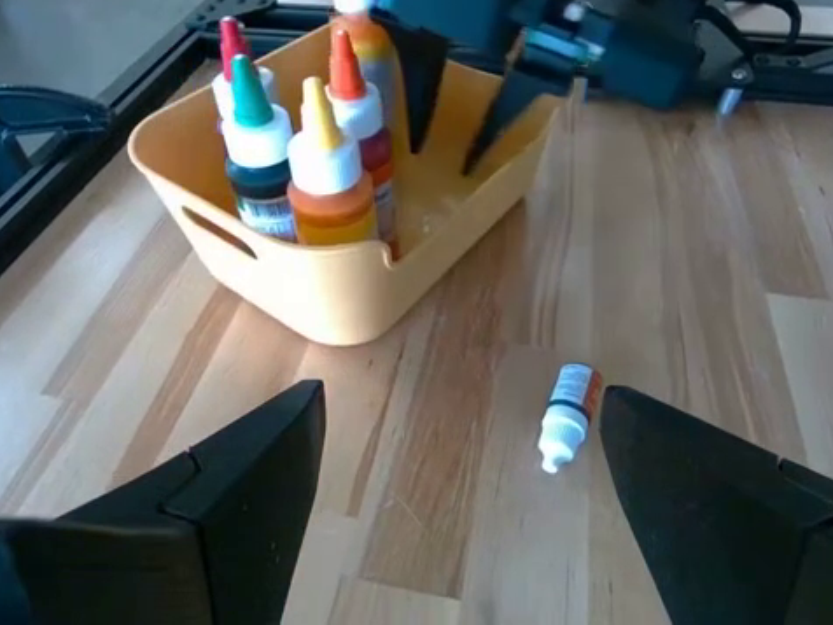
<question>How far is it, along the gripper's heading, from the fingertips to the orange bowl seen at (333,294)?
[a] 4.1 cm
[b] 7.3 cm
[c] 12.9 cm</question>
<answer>[c] 12.9 cm</answer>
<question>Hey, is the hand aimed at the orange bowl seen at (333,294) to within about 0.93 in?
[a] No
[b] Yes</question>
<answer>[a] No</answer>
